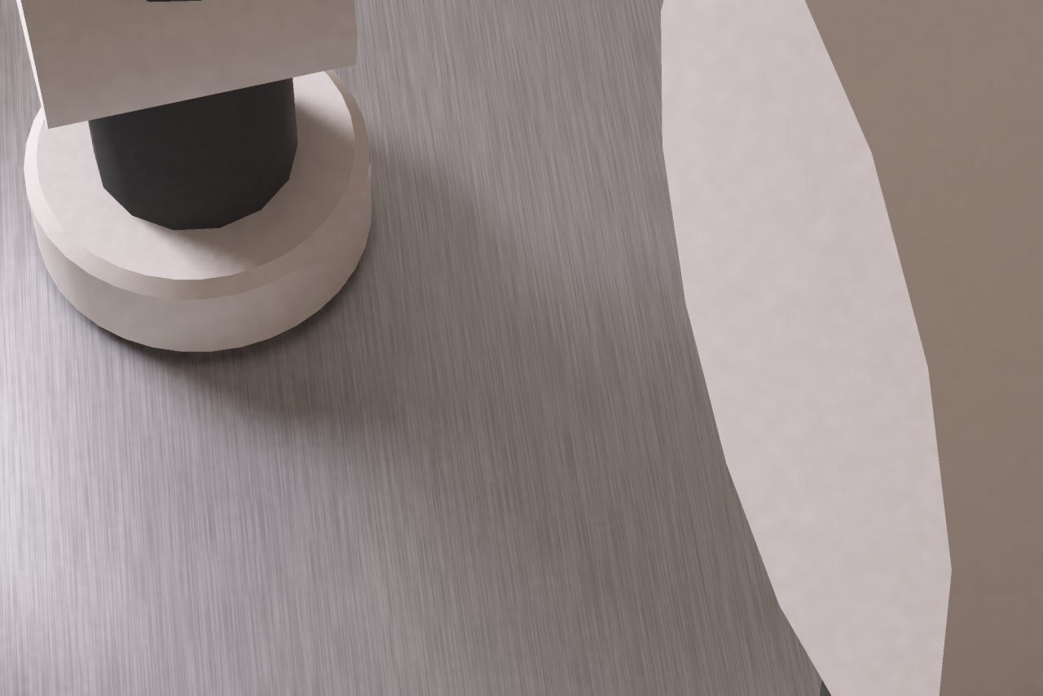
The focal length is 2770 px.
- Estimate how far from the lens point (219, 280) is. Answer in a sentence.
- It's about 76.6 cm away.
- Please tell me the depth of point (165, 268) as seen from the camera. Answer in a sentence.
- The depth is 76.7 cm.
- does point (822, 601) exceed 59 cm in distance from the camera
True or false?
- False
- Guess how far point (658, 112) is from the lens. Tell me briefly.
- 84.4 cm, roughly.
